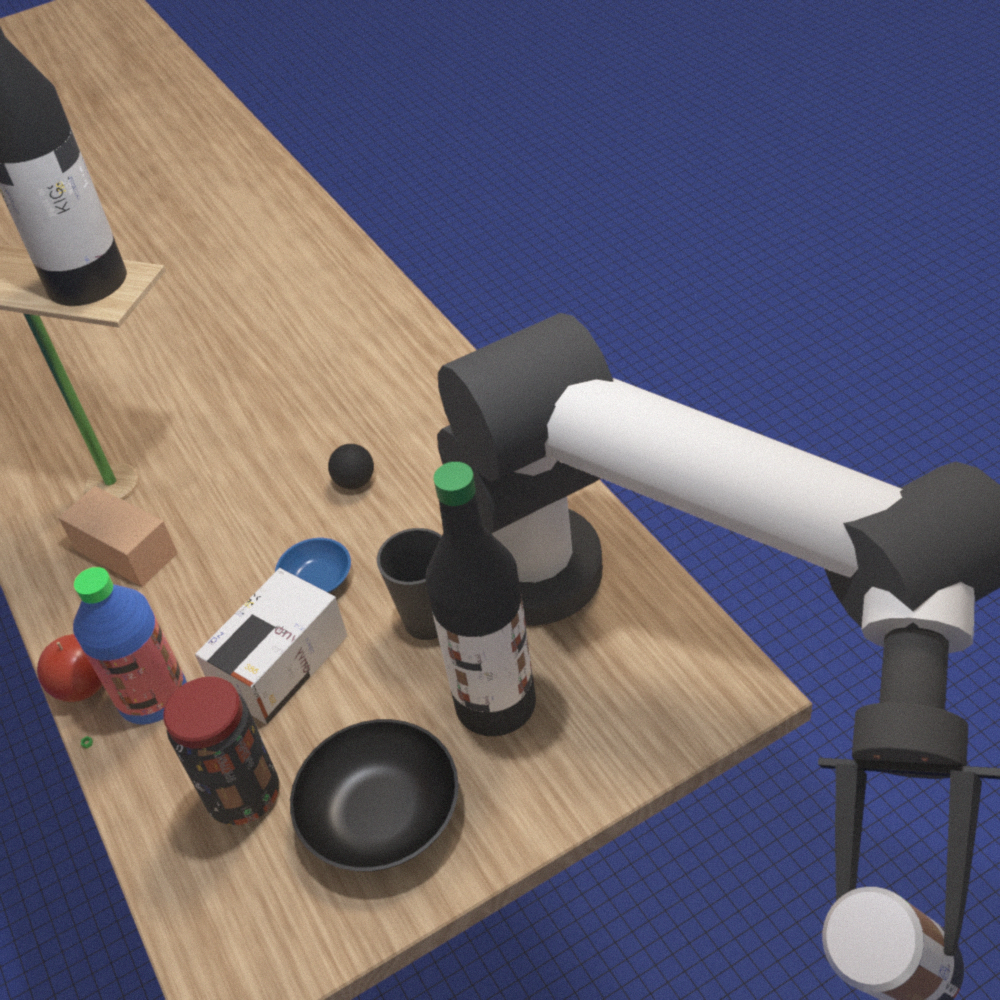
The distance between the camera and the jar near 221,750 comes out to 1.01 meters.
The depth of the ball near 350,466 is 1.33 meters.
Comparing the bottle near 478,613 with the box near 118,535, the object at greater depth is the box.
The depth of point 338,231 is 1.71 meters.
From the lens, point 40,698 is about 2.08 meters away.
